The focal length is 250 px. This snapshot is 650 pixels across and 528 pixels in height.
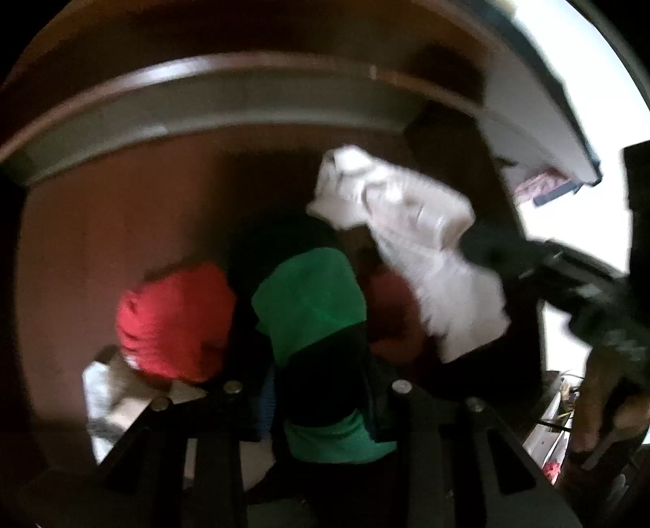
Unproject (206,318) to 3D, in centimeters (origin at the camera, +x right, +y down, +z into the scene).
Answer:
(-6.6, 2.4, 13.6)

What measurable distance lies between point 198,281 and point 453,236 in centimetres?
14.1

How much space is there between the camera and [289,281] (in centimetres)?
9.9

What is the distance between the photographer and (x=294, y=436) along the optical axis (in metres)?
0.097

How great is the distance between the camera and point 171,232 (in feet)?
0.462

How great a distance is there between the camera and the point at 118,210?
0.130 metres

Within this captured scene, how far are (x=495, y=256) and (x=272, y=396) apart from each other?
10.7cm

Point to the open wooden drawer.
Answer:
(102, 228)

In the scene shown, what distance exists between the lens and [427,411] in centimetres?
6.4

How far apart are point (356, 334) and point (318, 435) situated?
4.9cm

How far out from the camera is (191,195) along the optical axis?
149 millimetres

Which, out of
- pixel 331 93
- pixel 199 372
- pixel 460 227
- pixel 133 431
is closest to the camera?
pixel 133 431

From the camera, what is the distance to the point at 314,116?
18.2 cm

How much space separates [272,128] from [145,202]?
11.5 cm

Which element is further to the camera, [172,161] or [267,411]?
[172,161]

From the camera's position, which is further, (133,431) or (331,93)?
(331,93)

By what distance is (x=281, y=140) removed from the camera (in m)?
0.176

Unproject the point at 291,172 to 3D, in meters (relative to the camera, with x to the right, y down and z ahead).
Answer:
(-0.020, -0.079, 0.174)
